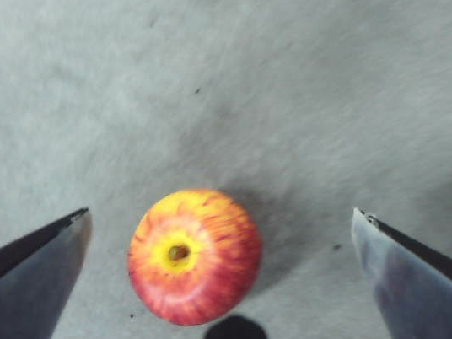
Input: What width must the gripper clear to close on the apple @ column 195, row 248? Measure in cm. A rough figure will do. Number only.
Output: 7
